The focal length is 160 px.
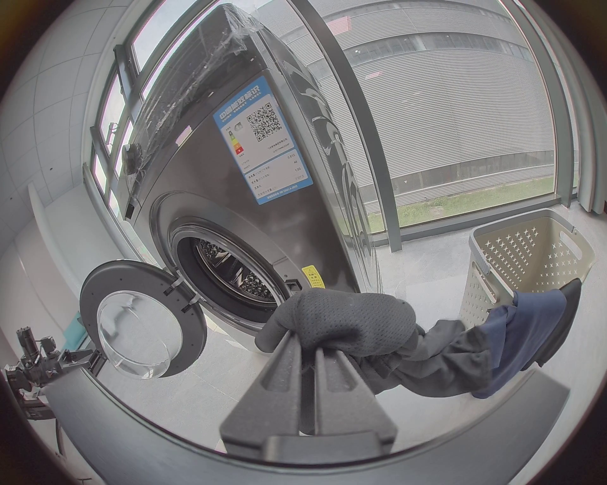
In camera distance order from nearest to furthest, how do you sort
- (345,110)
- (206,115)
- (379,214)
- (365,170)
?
1. (206,115)
2. (345,110)
3. (365,170)
4. (379,214)

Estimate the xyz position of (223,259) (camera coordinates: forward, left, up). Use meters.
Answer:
(0.633, 0.328, -0.072)

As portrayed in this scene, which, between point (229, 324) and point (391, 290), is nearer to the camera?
point (229, 324)

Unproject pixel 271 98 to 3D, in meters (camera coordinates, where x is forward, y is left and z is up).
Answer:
(0.111, 0.027, 0.123)

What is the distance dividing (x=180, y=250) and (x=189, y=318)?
239 mm

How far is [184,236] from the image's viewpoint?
27.5cm

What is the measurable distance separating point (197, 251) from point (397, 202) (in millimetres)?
1007

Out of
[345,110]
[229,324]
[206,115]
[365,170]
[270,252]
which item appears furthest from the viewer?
[365,170]

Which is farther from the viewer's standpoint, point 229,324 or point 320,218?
point 229,324

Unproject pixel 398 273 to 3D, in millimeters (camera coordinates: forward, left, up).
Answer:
(729, -464, -156)

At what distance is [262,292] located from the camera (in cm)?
51.4

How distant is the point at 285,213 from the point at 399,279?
737 mm

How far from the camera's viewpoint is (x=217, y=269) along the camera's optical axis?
1.706 feet

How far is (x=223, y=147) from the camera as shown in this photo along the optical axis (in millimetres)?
149

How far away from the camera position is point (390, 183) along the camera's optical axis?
68.0 centimetres

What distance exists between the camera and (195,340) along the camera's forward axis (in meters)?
0.438

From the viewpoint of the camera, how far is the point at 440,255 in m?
0.679

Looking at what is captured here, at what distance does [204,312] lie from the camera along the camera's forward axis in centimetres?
52.4

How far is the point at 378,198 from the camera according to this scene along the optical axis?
0.771m

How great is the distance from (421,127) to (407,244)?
644 mm

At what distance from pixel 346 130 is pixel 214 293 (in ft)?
2.866

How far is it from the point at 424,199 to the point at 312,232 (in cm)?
96.3

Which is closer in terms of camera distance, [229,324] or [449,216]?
[229,324]
